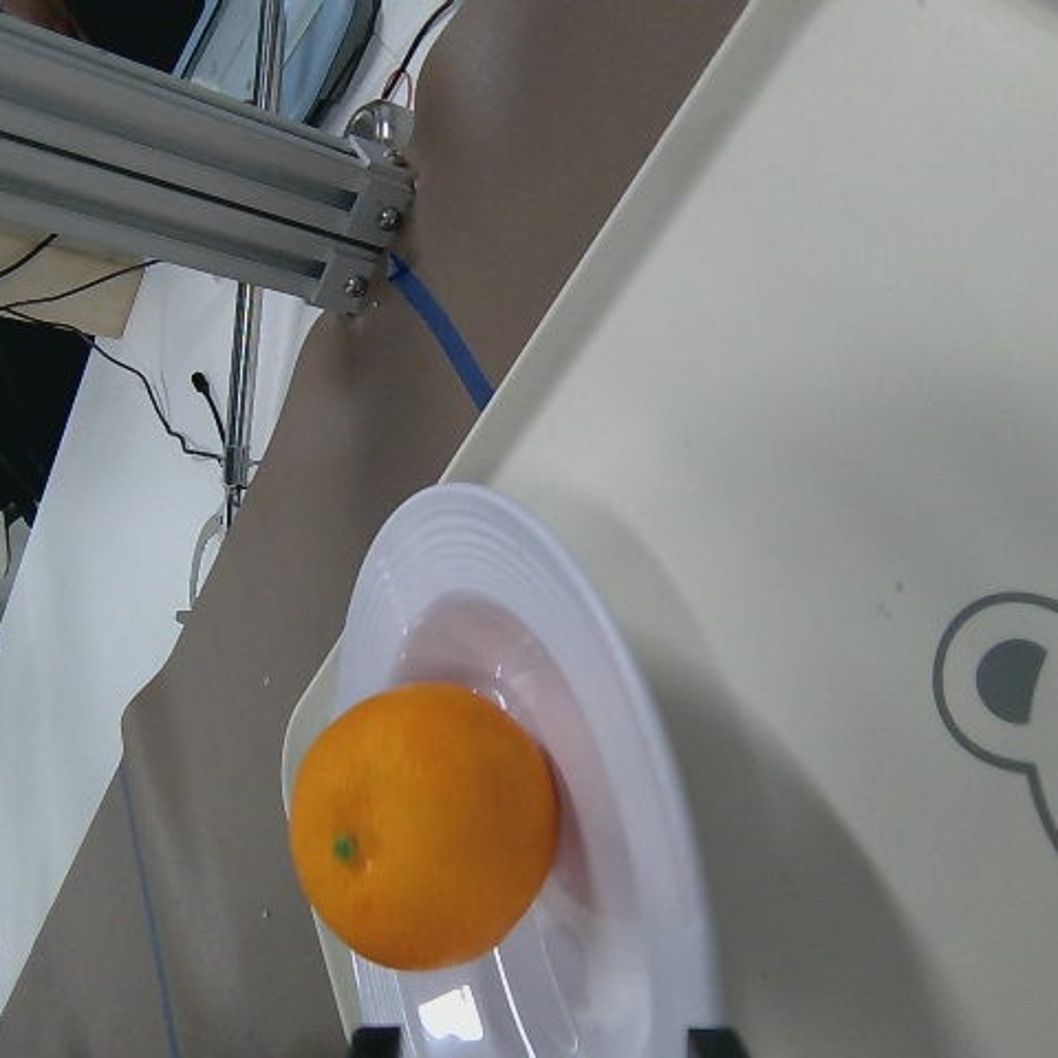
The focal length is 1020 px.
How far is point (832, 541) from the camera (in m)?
0.244
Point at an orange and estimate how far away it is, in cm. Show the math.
Position in the image: (424, 810)
Endpoints: (326, 729), (516, 919)
Size in pixels = √((516 − 326)² + (919 − 729)²) = 269 px
Actual size ≈ 6.5 cm
Depth = focal length × actual size ÷ size in pixels = 1020 × 6.5 ÷ 269 = 24.6 cm
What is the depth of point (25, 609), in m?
1.353
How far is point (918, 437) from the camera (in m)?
0.228
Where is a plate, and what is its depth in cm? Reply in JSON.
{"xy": [620, 979], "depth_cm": 24.6}
